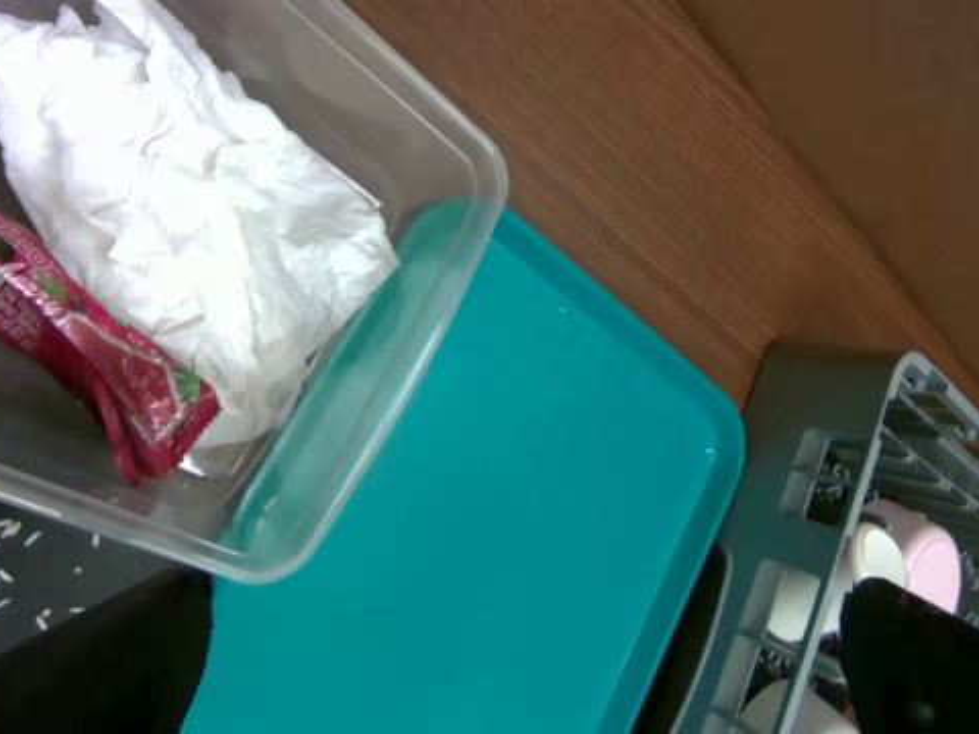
1. Tell me how much farther the gripper must advance to line up with the teal tray at [474, 614]. Answer in cm. Reply in plain English.
21.6 centimetres in the pointing direction.
2. how far left-right is the red wrapper at [151, 404] relative to the hand
Answer in cm. Reply in plain English.
About 14.6 centimetres to the left, I think.
3. How far up or down in the gripper frame must the TCP shift to be aligned with the white napkin at [202, 221] (cm)? Reply in plain English.
Just 0.8 centimetres up.
4. How deep is the white napkin at [202, 221] relative to the fingertips, in the gripper's pointing direction (cm)? Reply in plain English.
It's 19.6 centimetres.
